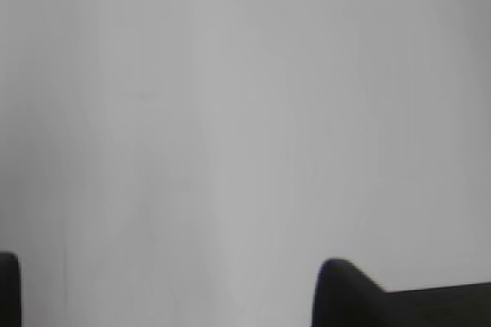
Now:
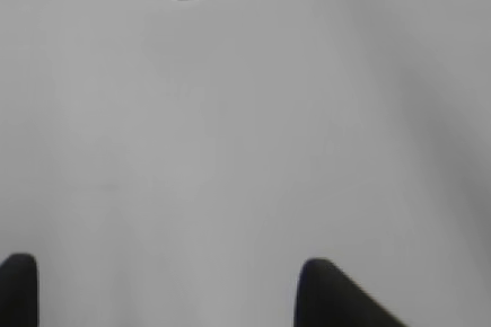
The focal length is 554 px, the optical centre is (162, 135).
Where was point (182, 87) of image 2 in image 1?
out of view
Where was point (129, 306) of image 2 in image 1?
[166, 230]
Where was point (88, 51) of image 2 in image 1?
out of view
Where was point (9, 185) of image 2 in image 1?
[51, 101]
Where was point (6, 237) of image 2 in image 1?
[52, 157]
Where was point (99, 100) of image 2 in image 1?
[139, 4]
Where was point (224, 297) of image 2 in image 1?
[254, 225]
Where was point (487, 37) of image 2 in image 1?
out of view
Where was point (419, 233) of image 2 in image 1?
[451, 169]
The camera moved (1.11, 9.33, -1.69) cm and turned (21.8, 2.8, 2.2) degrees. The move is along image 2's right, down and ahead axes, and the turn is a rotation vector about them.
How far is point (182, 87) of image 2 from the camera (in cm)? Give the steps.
In image 1: out of view, so can't triangulate
Estimated depth ≈ 45.9 cm
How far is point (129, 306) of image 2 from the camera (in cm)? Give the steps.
In image 1: (166, 230)
Lens distortion: small
Corrected for the turn = (166, 230) rotated by (-21.8, -2.8, -2.2) degrees = (146, 475)
Shift in y = 475 − 306 = 169 px
Pixels from centre = 475 − 135 = 340 px
Depth = (focal length × move down − pixels from centre × move ahead) / shift = (554 × 9.33 − 340 × (-1.69)) / 169 = (5168.82 − (-574.6)) / 169 = 5743.42 / 169 = 34.0 cm
